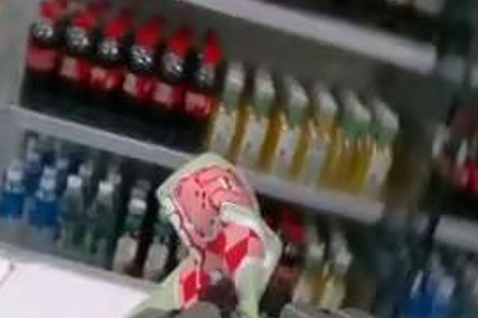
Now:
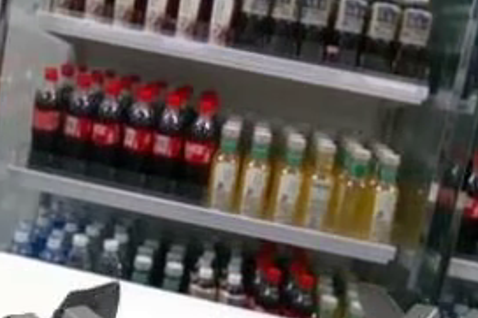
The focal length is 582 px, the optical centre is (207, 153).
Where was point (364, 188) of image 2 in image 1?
[360, 149]
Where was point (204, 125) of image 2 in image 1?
[207, 75]
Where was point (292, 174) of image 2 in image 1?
[292, 131]
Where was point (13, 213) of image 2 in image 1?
[2, 142]
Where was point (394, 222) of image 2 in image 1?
[386, 183]
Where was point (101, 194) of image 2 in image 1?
[96, 137]
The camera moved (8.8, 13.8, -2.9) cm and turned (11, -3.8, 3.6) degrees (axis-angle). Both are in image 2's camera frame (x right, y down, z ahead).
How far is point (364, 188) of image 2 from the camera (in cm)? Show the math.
In image 1: (360, 149)
Lens distortion: small
Without the rotation = (360, 149) rotated by (-11, 3.8, -3.6) degrees = (408, 252)
Disparity in y = 252 - 188 = 64 px
Pixels from centre = 252 - 153 = 99 px
Depth = (focal length × move down - pixels from centre × move ahead) / disparity = (582 × 13.8 - 99 × (-2.9)) / 64 = (8031.6 - (-287.1)) / 64 = 8318.7 / 64 = 130.0 cm
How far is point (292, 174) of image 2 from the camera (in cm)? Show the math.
In image 1: (292, 131)
Lens distortion: small
Without the rotation = (292, 131) rotated by (-11, 3.8, -3.6) degrees = (335, 237)
Disparity in y = 237 - 174 = 63 px
Pixels from centre = 237 - 153 = 84 px
Depth = (focal length × move down - pixels from centre × move ahead) / disparity = (582 × 13.8 - 84 × (-2.9)) / 63 = (8031.6 - (-243.6)) / 63 = 8275.2 / 63 = 131.4 cm
